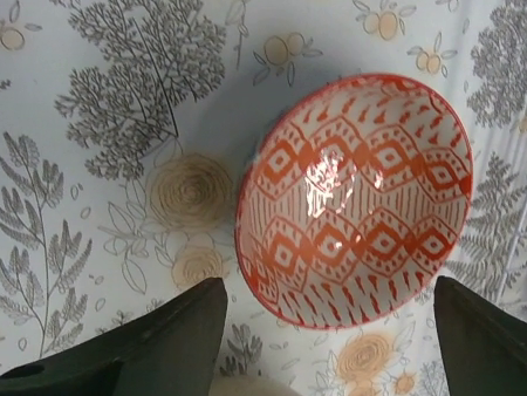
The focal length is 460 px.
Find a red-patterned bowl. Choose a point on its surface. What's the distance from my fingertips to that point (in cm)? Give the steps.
Where the fingertips would meet: pixel (328, 287), depth ≈ 14.9 cm
Red-patterned bowl: pixel (354, 198), depth ≈ 24.9 cm
Forward = object depth − fingertip depth = 24.9 − 14.9 = 10.0 cm
Right of the fingertips ≈ 1.3 cm
Down from the fingertips ≈ -3.5 cm
Distance = √(forward² + right² + down²) = √(10.0² + 1.3² + (-3.5)²) = 10.7 cm
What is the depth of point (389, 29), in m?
0.232
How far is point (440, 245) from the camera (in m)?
0.234
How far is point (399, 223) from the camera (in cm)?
24.9
